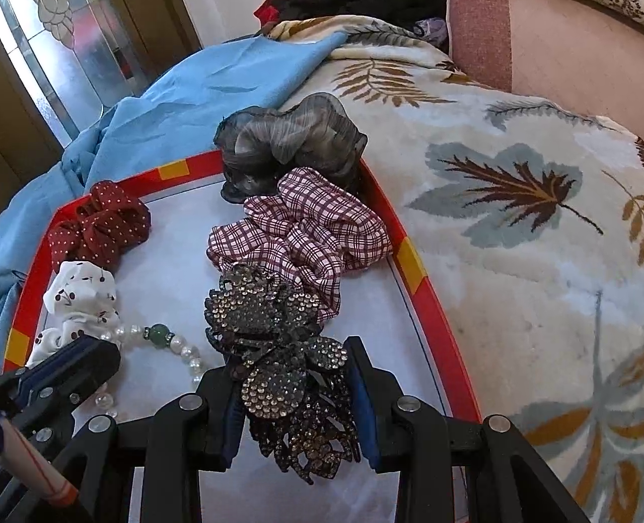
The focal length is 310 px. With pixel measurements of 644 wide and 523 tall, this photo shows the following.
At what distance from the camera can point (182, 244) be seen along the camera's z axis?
0.194 m

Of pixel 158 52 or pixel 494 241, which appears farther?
pixel 158 52

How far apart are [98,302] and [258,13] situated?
2.901 feet

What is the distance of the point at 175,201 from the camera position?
0.222m

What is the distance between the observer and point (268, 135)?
0.505 ft

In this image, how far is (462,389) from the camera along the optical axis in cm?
10.7

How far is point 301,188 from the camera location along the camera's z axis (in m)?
0.156

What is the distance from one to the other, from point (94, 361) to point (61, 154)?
87.7 cm

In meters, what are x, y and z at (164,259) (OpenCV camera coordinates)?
(-0.104, -0.001, 0.186)

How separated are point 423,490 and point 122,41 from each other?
1.121 m

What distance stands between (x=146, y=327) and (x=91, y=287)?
1.66 inches

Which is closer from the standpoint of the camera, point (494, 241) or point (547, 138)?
point (494, 241)

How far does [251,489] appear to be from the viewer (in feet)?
0.346

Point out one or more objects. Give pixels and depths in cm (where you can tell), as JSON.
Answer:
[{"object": "dark rhinestone flower hair clip", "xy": [274, 350], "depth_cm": 10.0}, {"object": "bracelet", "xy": [181, 350]}, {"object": "leaf-print blanket", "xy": [528, 229], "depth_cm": 17.2}]

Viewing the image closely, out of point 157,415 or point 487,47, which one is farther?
point 487,47

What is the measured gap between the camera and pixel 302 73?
35.3 centimetres

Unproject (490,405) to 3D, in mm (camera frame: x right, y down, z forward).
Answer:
(80, 66, 118)

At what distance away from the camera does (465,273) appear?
16.2 centimetres
